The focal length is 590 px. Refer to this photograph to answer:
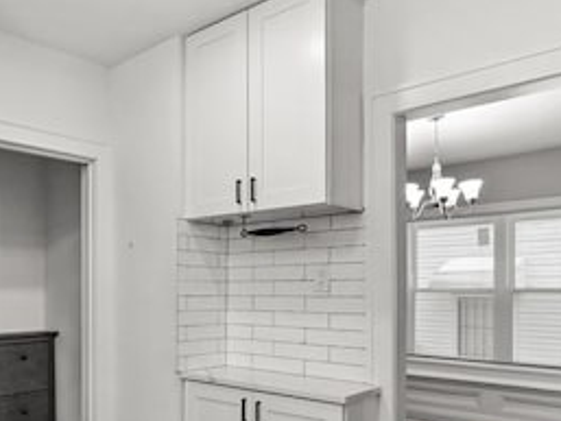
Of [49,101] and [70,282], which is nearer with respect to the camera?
[49,101]

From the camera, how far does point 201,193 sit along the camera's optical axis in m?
3.04

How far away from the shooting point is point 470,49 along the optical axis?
8.91ft

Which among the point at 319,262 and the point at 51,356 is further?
the point at 51,356

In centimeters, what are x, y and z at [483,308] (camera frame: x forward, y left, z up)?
(613, -186, -99)

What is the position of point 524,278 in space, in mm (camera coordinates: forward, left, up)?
(5940, -2134, -671)

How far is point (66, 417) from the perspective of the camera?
4.18 meters

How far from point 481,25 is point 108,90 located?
1990mm

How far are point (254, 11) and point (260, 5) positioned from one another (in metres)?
0.04

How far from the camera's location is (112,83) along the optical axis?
11.5ft

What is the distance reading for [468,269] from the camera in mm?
6236

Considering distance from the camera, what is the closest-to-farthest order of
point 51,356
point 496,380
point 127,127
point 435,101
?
point 435,101 < point 127,127 < point 51,356 < point 496,380

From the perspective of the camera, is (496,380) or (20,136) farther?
(496,380)

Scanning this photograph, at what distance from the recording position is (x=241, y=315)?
11.0 ft

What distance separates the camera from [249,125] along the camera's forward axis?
2.91 meters

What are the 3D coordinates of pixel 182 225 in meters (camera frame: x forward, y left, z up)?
(3.13, 0.55, -0.09)

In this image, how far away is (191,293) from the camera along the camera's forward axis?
3138 millimetres

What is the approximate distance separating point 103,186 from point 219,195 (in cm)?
84

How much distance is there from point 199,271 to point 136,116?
971 millimetres

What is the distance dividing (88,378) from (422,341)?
13.4 feet

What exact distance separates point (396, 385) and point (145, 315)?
135cm

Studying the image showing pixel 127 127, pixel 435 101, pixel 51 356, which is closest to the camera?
pixel 435 101

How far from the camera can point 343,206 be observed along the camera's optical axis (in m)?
2.77
